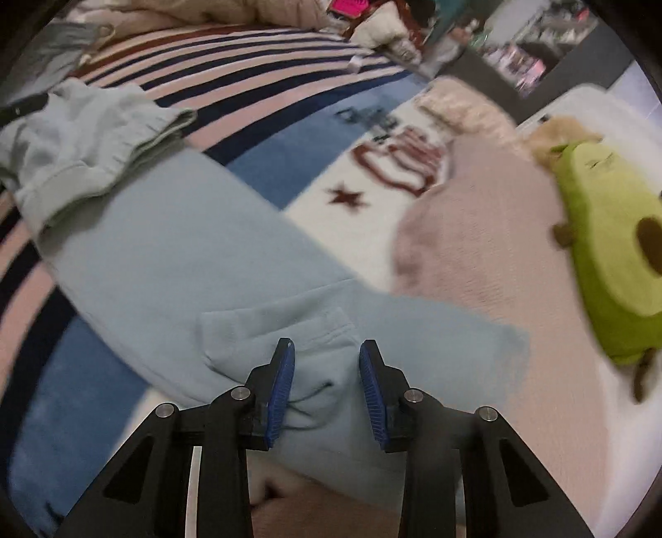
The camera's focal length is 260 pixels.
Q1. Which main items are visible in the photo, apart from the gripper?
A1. Light blue garment, striped blanket, pink pillow, avocado plush toy

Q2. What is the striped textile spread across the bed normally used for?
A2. Keeping a person warm in bed

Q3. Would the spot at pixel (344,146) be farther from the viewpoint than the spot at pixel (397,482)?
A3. yes

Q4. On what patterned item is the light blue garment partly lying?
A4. On the striped blanket

